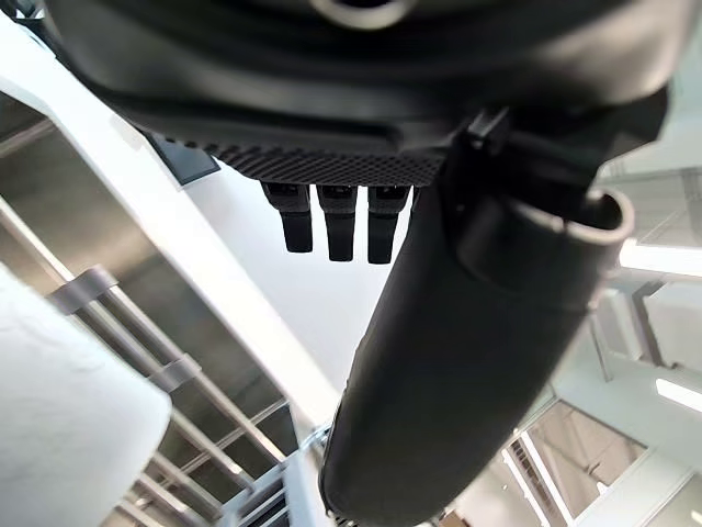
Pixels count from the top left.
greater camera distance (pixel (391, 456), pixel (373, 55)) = pixel (391, 456)
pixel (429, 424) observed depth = 61 millimeters
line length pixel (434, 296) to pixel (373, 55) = 34 millimeters
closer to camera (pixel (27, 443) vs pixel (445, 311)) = pixel (445, 311)
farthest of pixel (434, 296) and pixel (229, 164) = pixel (229, 164)
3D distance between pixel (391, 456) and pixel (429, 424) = 14 millimeters
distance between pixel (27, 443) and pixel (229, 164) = 104 millimeters
